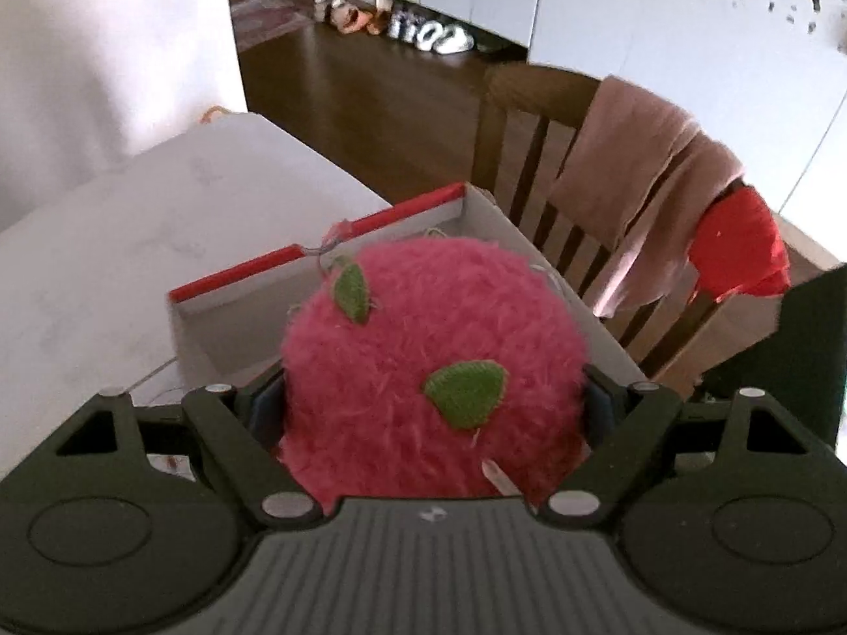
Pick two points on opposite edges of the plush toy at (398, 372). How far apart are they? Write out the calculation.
True size ≈ 7.6 cm
Opposite edges: (285, 377), (582, 366)
Apparent size = √((582 - 285)² + (377 - 366)²) = 297 px
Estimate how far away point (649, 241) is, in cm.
55.7
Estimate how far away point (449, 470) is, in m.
0.10
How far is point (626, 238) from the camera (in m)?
0.57
